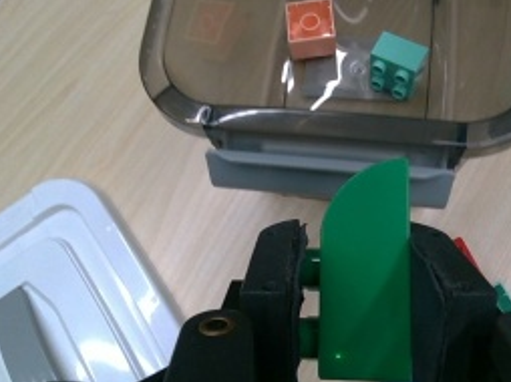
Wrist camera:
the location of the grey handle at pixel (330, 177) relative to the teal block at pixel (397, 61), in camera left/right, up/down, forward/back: 45mm left, 87mm down and 108mm back
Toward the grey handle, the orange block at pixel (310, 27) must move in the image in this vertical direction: down.
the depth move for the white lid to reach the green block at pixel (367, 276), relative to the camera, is closer
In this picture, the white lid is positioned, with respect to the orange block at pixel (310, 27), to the left.
